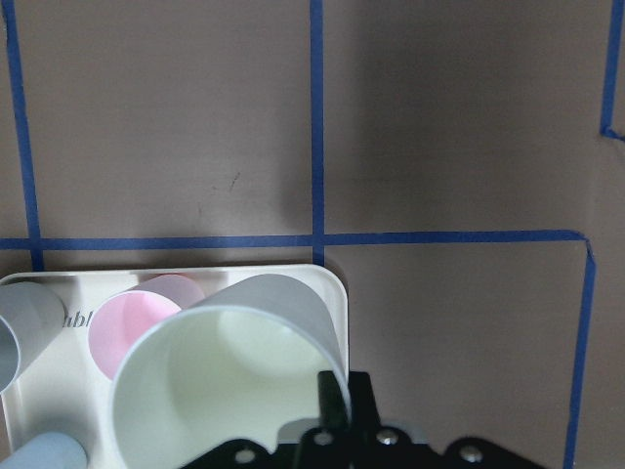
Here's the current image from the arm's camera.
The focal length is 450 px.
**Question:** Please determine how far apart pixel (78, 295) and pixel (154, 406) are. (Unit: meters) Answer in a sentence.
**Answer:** It's about 0.257 m.

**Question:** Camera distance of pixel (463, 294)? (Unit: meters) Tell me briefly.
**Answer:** Approximately 0.399 m.

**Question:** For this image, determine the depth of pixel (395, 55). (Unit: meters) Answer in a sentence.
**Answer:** That's 0.360 m.

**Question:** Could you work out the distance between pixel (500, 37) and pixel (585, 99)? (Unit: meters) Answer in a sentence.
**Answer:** I'd say 0.088 m.

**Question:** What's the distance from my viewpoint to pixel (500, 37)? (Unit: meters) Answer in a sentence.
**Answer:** I'd estimate 0.360 m.

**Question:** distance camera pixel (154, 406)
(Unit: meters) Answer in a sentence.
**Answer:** It's roughly 0.172 m from the lens.

